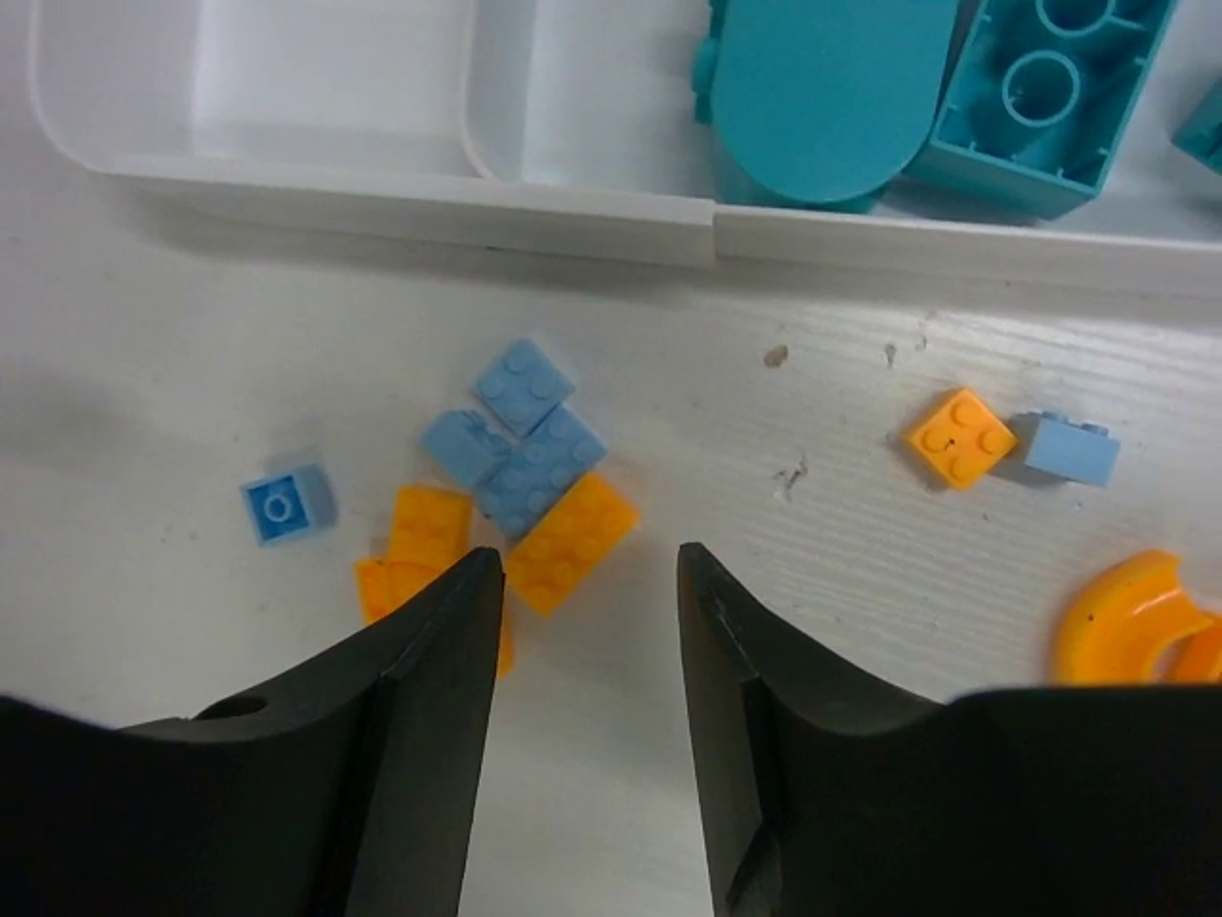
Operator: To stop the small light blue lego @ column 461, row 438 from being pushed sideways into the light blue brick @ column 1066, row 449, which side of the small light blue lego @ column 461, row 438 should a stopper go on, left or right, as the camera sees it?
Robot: right
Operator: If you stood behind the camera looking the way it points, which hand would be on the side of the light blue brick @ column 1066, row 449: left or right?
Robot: right
